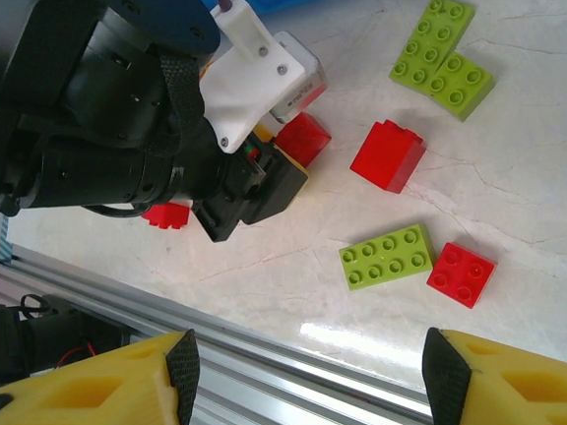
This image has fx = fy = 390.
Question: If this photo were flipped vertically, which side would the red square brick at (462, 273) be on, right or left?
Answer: Right

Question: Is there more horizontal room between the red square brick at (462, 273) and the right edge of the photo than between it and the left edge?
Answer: No

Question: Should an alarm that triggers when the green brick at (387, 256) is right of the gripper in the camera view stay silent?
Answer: No

